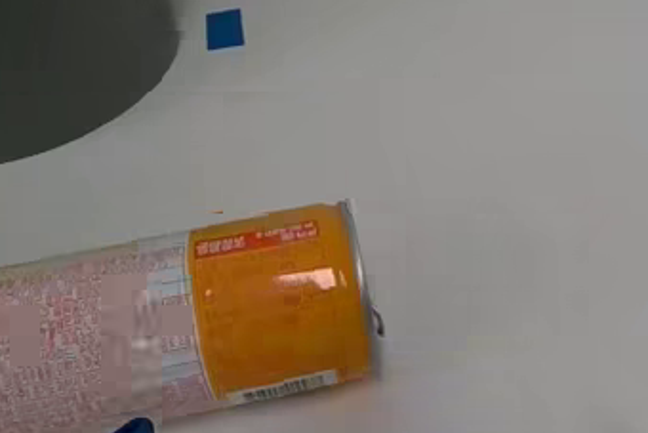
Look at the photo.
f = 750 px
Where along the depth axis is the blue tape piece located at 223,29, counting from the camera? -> 0.391 meters
